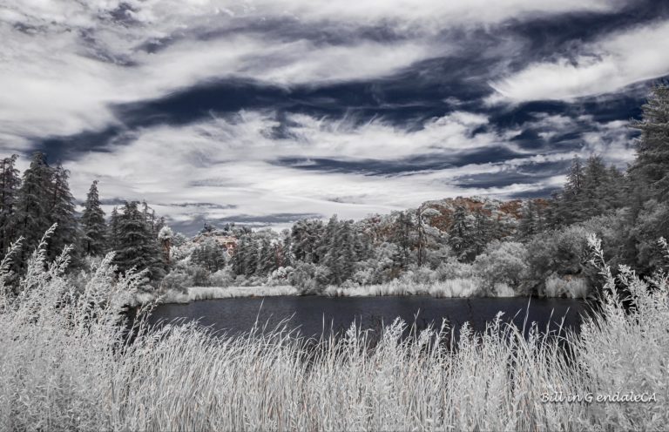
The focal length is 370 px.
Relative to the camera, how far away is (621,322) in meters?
4.07

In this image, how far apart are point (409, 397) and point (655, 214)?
2284cm

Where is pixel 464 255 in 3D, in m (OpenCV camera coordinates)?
(21.93, 6.67, 62.84)

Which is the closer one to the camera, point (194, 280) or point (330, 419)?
point (330, 419)

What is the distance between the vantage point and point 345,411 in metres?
4.21

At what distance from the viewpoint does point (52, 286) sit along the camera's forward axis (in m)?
4.99

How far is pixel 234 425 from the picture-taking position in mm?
4148

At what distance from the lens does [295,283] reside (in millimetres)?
57375

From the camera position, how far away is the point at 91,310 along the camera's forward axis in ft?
15.1

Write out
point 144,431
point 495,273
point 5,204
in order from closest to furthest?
1. point 144,431
2. point 5,204
3. point 495,273

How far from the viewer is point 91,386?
392 centimetres

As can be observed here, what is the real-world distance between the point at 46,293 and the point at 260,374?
3.01 m

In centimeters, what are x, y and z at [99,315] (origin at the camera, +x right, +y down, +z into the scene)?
(-295, 125, 468)

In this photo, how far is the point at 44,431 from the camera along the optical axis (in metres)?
3.51

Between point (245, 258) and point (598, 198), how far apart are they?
6087 centimetres

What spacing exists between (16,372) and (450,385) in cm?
494

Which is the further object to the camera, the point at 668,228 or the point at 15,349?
the point at 668,228

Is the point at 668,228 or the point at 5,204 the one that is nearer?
the point at 668,228

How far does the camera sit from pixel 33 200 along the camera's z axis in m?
27.4

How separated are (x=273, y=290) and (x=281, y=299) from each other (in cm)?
739

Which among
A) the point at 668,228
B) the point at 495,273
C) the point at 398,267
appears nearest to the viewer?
the point at 668,228

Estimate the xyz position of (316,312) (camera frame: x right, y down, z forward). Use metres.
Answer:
(-1.47, 7.94, 30.78)

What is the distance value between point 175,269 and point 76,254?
27110 mm
